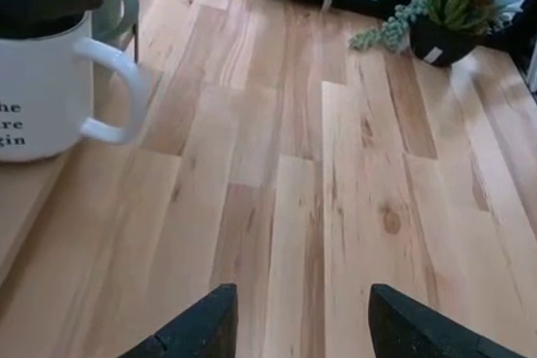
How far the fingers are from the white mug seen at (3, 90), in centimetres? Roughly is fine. Roughly 21 centimetres.
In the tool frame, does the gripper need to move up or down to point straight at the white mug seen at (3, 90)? Up.
